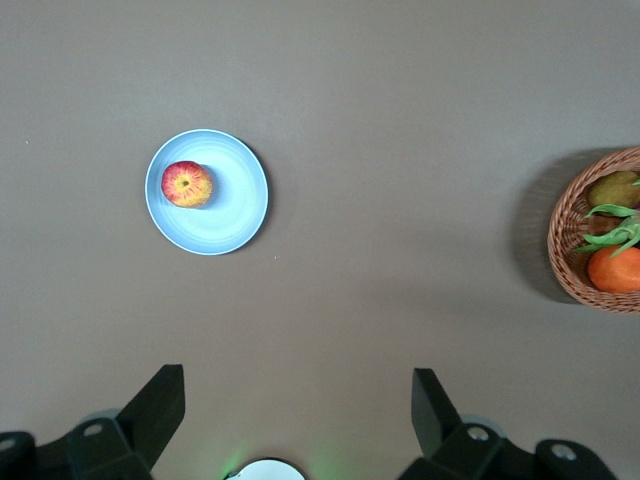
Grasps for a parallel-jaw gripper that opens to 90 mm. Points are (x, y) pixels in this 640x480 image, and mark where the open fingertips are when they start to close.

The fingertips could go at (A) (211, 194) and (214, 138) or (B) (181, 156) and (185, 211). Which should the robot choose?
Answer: B

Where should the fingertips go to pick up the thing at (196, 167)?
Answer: [[186, 154], [195, 213]]

